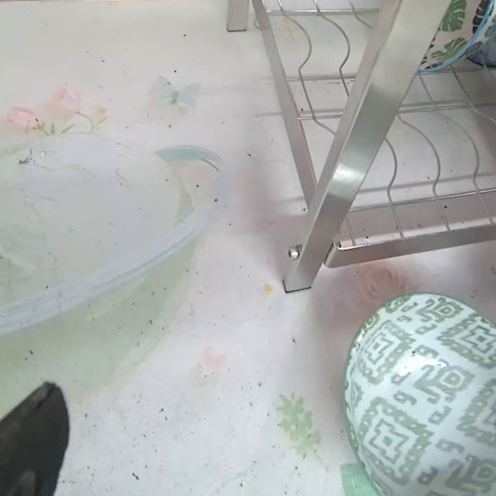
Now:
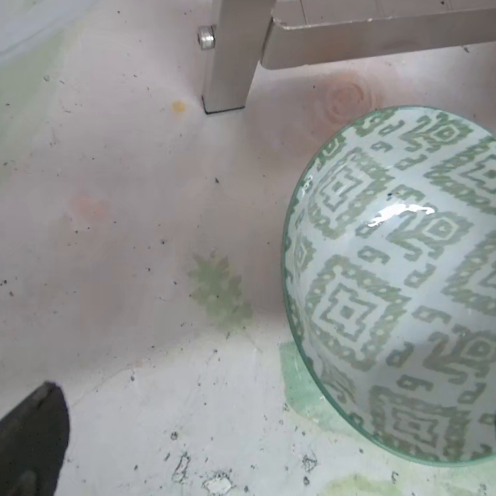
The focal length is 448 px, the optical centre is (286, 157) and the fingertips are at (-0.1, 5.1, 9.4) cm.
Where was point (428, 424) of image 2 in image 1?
out of view
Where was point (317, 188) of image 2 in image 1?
[362, 347]
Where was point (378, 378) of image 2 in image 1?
[412, 491]
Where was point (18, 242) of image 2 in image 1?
[170, 382]
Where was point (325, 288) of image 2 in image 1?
[371, 421]
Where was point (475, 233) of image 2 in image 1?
[476, 382]
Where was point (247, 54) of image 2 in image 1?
[316, 257]
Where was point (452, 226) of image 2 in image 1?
[460, 377]
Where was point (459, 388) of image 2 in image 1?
out of view
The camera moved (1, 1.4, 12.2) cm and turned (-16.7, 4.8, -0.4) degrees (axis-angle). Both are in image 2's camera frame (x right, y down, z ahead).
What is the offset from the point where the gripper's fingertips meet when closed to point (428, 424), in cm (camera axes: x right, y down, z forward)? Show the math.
In image 1: out of view, so can't triangulate
Depth by eye ≈ 15.9 cm
Right of the camera ≈ 5.1 cm
Down from the camera ≈ 8.9 cm
Offset = (right, down, depth) - fingertips = (5.1, 8.9, 15.9) - (-0.1, 5.1, 9.4) = (5.2, 3.8, 6.5) cm
Between the fingers? no
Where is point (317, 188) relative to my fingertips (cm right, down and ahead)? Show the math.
In image 1: (362, 347)
Lens distortion: small, but non-square pixels can throw off triangulation
Depth by eye ≈ 17.9 cm
Right of the camera = (x - centre x) · depth / focal length = (317 - 286) · 17.9 / 448 = 1.2 cm
Down from the camera = (y - centre y) · depth / focal length = (188 - 157) · 17.9 / 448 = 1.2 cm
Offset = (right, down, depth) - fingertips = (1.2, 1.2, 17.9) - (-0.1, 5.1, 9.4) = (1.3, -3.9, 8.5) cm
Between the fingers? no
